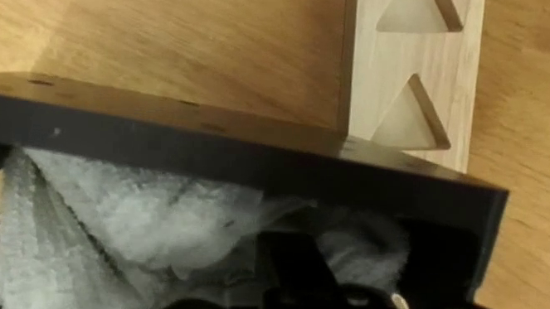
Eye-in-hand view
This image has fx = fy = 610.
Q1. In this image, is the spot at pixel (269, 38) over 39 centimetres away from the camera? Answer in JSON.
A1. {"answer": false}

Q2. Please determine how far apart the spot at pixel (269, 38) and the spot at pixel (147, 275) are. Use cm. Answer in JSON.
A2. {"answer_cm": 12.8}

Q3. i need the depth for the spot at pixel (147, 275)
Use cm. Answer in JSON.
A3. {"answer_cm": 17.3}

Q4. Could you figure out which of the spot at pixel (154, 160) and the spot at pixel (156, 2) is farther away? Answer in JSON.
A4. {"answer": "spot at pixel (156, 2)"}

